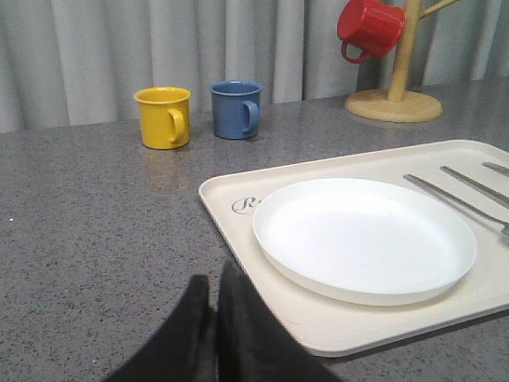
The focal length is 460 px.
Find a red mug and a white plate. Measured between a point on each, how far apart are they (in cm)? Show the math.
Red mug: pixel (368, 25), depth: about 65.0 cm
White plate: pixel (358, 241), depth: about 40.8 cm
Offset across the image: about 29.8 cm
Depth offset = 65.0 - 40.8 = 24.2 cm
Distance = sqrt(offset across the image^2 + depth offset^2) = sqrt(29.8^2 + 24.2^2) = 38.4 cm
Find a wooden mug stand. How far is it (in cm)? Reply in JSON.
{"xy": [398, 104], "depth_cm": 74.5}
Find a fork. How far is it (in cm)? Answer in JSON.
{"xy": [410, 177], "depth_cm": 52.4}
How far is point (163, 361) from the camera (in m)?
0.077
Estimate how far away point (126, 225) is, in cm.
45.0
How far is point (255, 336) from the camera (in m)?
0.086
